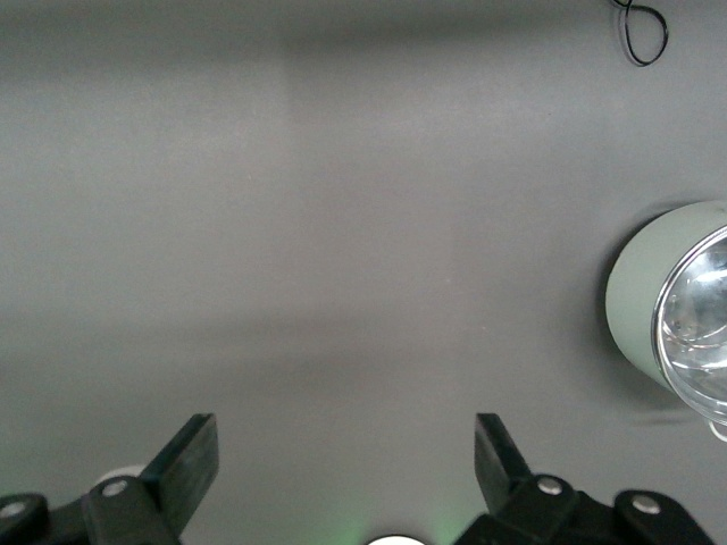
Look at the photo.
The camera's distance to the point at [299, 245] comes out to 61.6 cm.
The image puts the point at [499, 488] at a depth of 11.9 cm.
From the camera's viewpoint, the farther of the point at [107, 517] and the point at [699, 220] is the point at [699, 220].
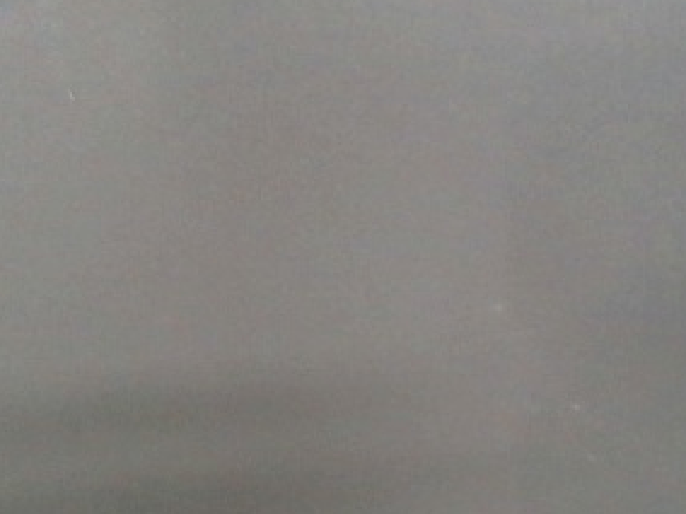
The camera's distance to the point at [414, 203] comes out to 60.4 cm.
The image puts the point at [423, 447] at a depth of 63.2 cm.
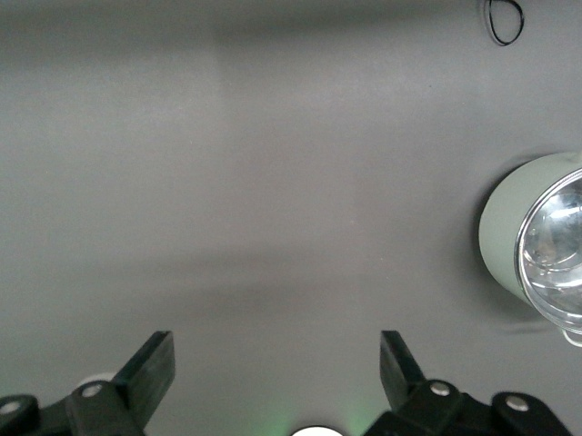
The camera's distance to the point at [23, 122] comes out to 60.9 cm.
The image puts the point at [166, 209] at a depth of 62.8 cm.
